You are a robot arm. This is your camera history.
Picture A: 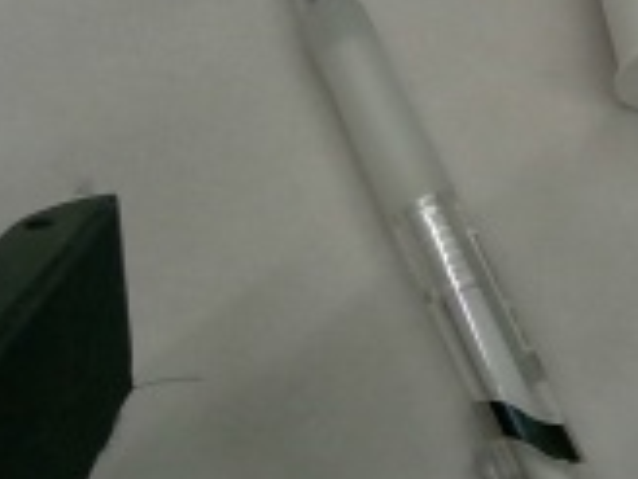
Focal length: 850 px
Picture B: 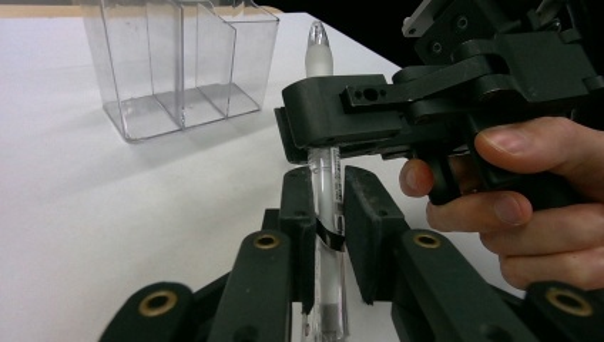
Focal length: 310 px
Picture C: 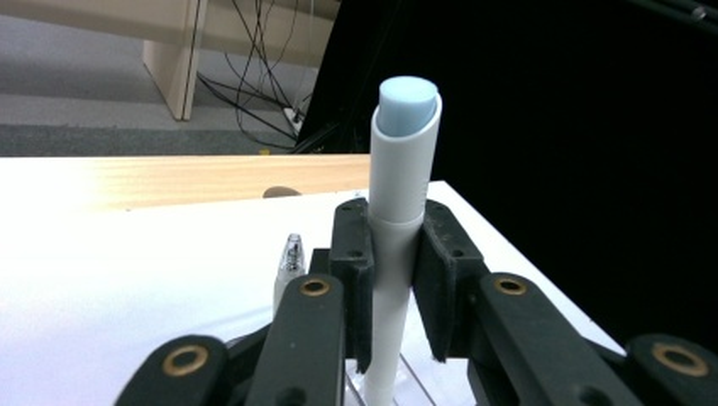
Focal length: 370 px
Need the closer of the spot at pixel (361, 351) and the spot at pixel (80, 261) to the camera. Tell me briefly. The spot at pixel (361, 351).
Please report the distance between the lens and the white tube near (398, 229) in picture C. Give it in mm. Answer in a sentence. The depth is 93 millimetres.
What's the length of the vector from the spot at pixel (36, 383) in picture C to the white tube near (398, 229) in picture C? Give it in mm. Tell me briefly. Somewhere around 207 millimetres.
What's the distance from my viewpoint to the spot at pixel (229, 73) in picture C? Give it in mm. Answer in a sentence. It's about 1974 millimetres away.
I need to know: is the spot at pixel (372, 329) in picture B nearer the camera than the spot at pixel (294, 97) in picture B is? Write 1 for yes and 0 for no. 0
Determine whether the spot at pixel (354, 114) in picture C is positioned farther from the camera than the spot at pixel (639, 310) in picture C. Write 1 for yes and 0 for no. 1
